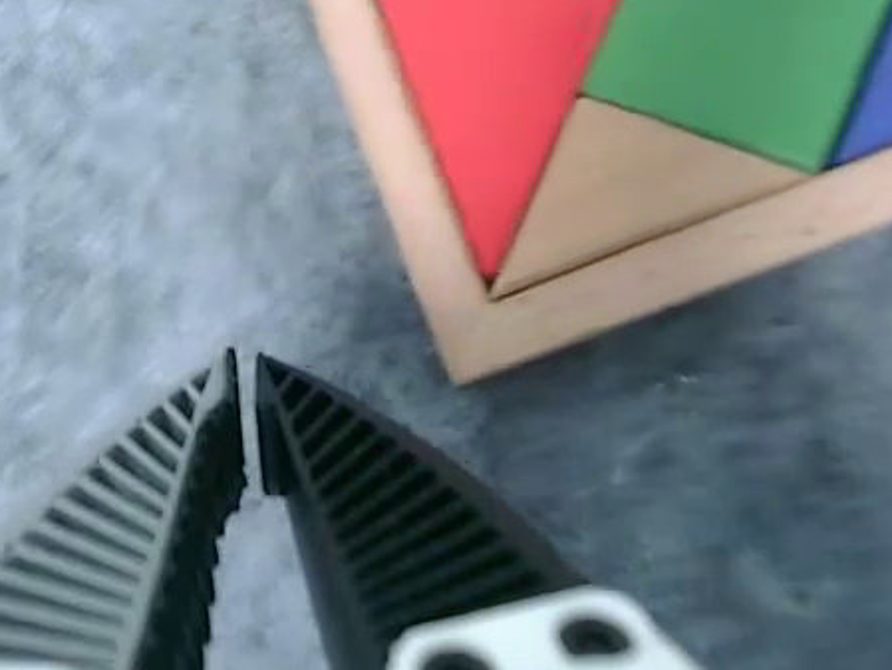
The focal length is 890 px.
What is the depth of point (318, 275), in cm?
14.7
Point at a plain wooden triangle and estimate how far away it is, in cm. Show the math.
Location: (626, 179)
Edges: (598, 103), (649, 236)
Apparent size = sqrt((649 - 598)^2 + (236 - 103)^2) = 142 px
True size: about 2.1 cm
Depth = focal length * true size / apparent size = 890 * 2.1 / 142 = 13.2 cm
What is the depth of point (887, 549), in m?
0.120
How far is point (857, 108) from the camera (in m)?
0.123
